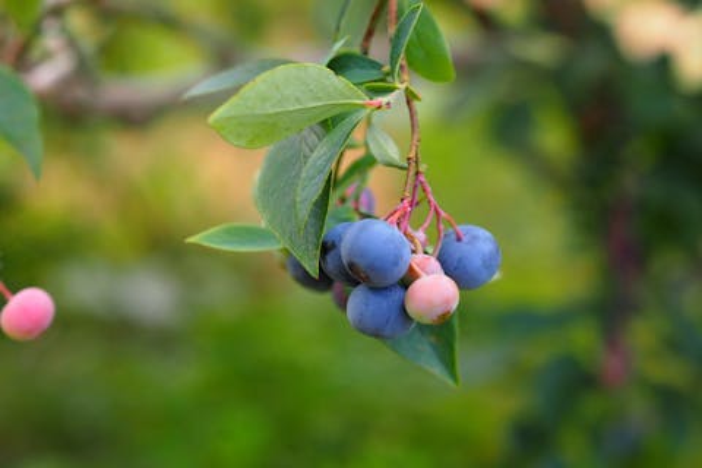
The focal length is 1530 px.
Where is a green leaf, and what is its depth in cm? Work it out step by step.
Location: (284, 104)
Endpoints: (212, 126), (353, 85)
Apparent size = sqrt((353 - 212)^2 + (126 - 85)^2) = 147 px
Real size: about 2.8 cm
Distance from the camera = focal length * real size / apparent size = 1530 * 2.8 / 147 = 29.1 cm
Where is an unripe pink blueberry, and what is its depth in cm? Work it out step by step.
Location: (432, 299)
Endpoints: (407, 310), (457, 287)
Apparent size = sqrt((457 - 407)^2 + (310 - 287)^2) = 55 px
Real size: about 1.1 cm
Distance from the camera = focal length * real size / apparent size = 1530 * 1.1 / 55 = 30.6 cm
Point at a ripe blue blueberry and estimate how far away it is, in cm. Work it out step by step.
Location: (375, 252)
Endpoints: (347, 231), (402, 274)
Apparent size = sqrt((402 - 347)^2 + (274 - 231)^2) = 70 px
Real size: about 1.3 cm
Distance from the camera = focal length * real size / apparent size = 1530 * 1.3 / 70 = 28.4 cm
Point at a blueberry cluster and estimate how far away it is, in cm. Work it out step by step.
Location: (398, 274)
Endpoints: (294, 278), (497, 269)
Apparent size = sqrt((497 - 294)^2 + (278 - 269)^2) = 203 px
Real size: about 4.1 cm
Distance from the camera = focal length * real size / apparent size = 1530 * 4.1 / 203 = 30.9 cm
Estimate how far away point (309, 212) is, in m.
0.298
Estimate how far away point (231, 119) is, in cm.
28.8
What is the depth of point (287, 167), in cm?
31.0
